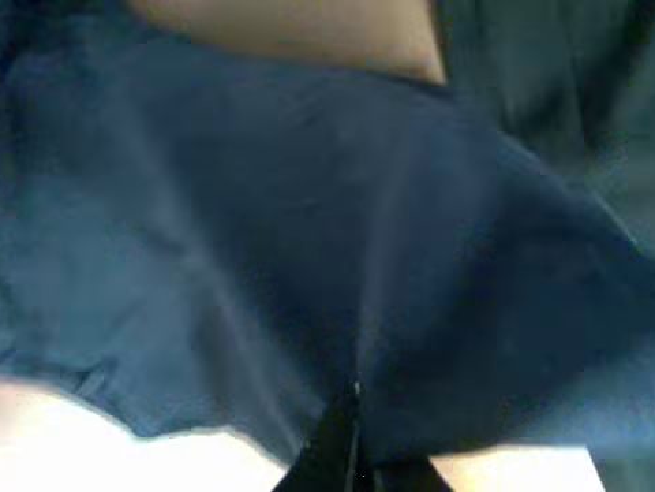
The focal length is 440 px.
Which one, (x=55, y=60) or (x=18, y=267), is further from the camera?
(x=18, y=267)

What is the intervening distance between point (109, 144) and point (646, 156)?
36.0 centimetres

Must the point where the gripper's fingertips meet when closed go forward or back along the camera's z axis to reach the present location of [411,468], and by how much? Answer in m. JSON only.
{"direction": "back", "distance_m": 0.036}

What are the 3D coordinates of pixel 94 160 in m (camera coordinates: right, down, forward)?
(-0.176, -0.065, 0.349)

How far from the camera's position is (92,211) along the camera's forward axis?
356mm

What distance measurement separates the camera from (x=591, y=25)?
0.24 meters

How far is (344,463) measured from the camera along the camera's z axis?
0.201ft

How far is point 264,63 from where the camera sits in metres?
0.32

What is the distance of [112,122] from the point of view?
34.1 centimetres

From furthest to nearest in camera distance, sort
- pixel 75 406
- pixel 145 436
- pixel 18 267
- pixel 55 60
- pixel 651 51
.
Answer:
pixel 75 406, pixel 145 436, pixel 18 267, pixel 55 60, pixel 651 51

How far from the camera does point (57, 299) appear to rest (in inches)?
14.80

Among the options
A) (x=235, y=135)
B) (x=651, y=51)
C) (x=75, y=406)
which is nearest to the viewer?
(x=651, y=51)

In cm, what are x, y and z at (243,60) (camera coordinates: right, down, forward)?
(-6.0, -13.4, 32.4)

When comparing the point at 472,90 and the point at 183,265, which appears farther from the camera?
the point at 183,265

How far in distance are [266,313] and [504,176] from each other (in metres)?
0.17

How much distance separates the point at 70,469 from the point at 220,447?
0.17 meters

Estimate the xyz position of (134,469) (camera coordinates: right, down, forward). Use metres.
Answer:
(-0.183, 0.212, 0.434)

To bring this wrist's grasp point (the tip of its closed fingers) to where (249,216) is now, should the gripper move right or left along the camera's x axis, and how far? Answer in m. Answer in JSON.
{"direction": "left", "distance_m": 0.061}

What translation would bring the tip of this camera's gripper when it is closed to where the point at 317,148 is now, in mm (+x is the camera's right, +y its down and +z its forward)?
(-14, -100, 205)

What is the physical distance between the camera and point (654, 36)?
0.755ft

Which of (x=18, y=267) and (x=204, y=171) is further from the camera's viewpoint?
(x=18, y=267)

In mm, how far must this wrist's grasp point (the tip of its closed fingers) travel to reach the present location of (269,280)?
212

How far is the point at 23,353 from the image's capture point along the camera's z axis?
1.299ft

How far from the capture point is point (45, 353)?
394 mm

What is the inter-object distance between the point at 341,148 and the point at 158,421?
0.931 feet

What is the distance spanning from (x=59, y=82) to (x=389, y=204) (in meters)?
0.27

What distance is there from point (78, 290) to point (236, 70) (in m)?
0.22
